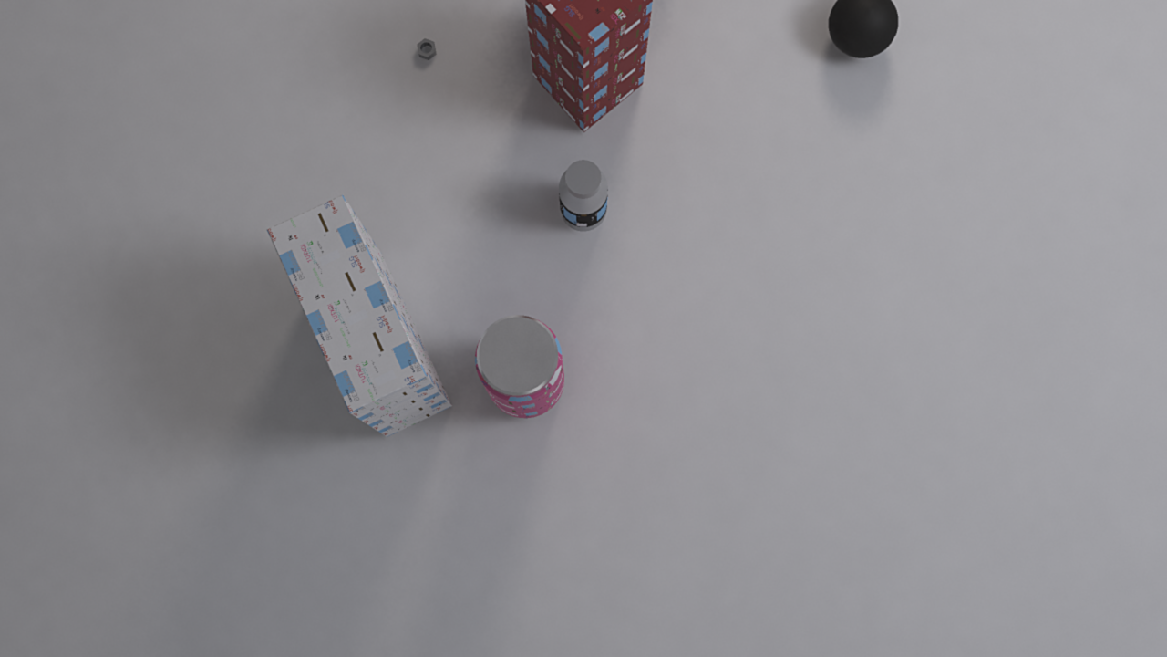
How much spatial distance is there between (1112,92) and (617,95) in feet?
1.497

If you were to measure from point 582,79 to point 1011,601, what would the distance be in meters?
0.576

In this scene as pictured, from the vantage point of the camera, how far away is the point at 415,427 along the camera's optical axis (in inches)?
47.02

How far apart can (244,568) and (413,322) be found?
0.258 metres

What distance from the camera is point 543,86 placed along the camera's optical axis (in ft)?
4.076

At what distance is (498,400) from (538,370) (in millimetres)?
63

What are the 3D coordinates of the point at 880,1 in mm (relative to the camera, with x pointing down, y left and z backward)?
(-289, -262, -1198)

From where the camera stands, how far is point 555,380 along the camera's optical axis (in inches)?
42.21

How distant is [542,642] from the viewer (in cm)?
116.2

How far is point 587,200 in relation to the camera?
1.142 m

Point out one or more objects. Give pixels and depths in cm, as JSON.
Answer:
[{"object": "nut", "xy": [422, 46], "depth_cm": 125.1}, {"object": "box", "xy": [358, 318], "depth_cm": 101.3}]

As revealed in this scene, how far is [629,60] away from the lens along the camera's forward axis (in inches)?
45.41

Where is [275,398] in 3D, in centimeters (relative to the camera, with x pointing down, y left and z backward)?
(6.2, 27.2, -119.9)

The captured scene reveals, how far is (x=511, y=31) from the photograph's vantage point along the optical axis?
1.257 metres

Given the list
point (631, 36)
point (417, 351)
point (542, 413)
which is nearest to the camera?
point (417, 351)

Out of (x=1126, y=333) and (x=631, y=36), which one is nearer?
(x=631, y=36)

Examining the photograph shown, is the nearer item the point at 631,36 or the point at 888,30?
the point at 631,36

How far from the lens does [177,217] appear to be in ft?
4.027
